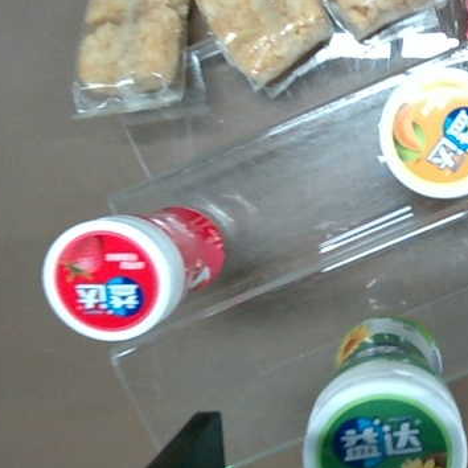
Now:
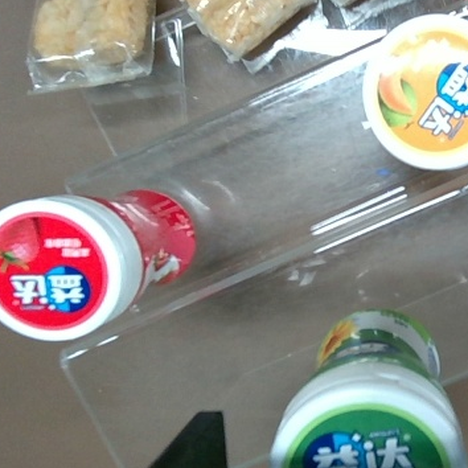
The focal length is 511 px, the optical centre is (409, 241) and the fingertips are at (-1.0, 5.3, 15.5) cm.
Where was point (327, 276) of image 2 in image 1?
[343, 287]
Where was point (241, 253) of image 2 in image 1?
[264, 263]
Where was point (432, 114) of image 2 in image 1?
[439, 151]
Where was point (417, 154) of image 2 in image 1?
[425, 184]
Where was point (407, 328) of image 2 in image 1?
[415, 333]
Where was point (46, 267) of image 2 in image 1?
[107, 278]
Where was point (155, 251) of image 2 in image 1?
[193, 263]
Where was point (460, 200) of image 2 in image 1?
[461, 222]
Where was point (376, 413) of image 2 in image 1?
[393, 402]
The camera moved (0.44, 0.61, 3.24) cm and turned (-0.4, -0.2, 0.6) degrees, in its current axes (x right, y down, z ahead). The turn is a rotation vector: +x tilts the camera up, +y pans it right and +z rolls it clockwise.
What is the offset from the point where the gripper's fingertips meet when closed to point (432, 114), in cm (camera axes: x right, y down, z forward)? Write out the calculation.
Same point in image 1: (439, 151)
Lens distortion: small
Corrected for the turn = (439, 151) rotated by (0.4, 0.2, -0.6) degrees = (440, 147)
Parallax in y = 147 - 114 = 33 px
Pixels from centre = 147 - 241 = -94 px
Depth = (focal length * move down - pixels from centre * move ahead) / parallax = (511 * 0.61 - (-94) * 3.24) / 33 = (311.71 - (-304.56)) / 33 = 616.27 / 33 = 18.7 cm
Right of the camera = (x - centre x) * depth / focal length = (432 - 409) * 18.7 / 511 = 0.8 cm
Down from the camera = (y - centre y) * depth / focal length = (114 - 241) * 18.7 / 511 = -4.6 cm
Offset = (right, down, depth) - fingertips = (0.8, -4.6, 18.7) - (-1.0, 5.3, 15.5) = (1.8, -9.9, 3.2) cm
Is that point where the fingertips would close? no
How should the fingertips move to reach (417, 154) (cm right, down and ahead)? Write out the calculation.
Same point in image 1: (425, 184)
Lens distortion: small
Corrected for the turn = (425, 184) rotated by (0.4, 0.2, -0.6) degrees = (426, 180)
Parallax in y = 180 - 154 = 26 px
Pixels from centre = 180 - 241 = -61 px
Depth = (focal length * move down - pixels from centre * move ahead) / parallax = (511 * 0.61 - (-61) * 3.24) / 26 = (311.71 - (-197.64)) / 26 = 509.35 / 26 = 19.6 cm
Right of the camera = (x - centre x) * depth / focal length = (417 - 409) * 19.6 / 511 = 0.3 cm
Down from the camera = (y - centre y) * depth / focal length = (154 - 241) * 19.6 / 511 = -3.3 cm
Offset = (right, down, depth) - fingertips = (0.3, -3.3, 19.6) - (-1.0, 5.3, 15.5) = (1.3, -8.6, 4.1) cm
Is that point where the fingertips would close? no
